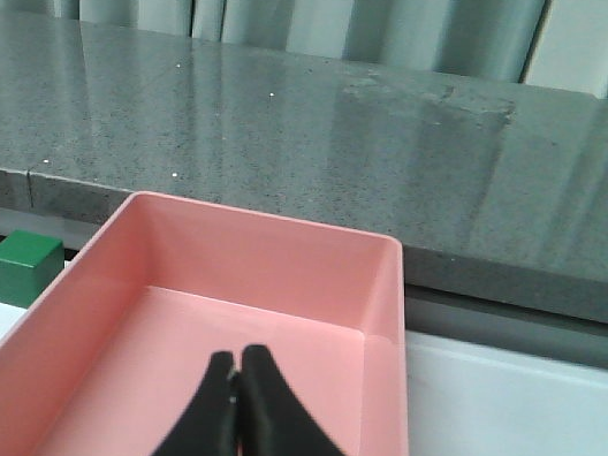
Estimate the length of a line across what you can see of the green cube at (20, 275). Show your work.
Actual size ≈ 6.7 cm
Edge pixels: (14, 304), (31, 232)
Size in pixels = √((31 − 14)² + (304 − 232)²) = 74 px
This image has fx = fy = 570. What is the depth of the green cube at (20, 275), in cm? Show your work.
Distance = focal length × actual size / size in pixels = 570 × 6.7 / 74 = 51.6 cm
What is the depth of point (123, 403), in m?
0.425
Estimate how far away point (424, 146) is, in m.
0.700
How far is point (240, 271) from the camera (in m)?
0.523
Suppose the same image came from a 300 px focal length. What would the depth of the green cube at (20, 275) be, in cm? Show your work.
Distance = focal length × actual size / size in pixels = 300 × 6.7 / 74 = 27.2 cm
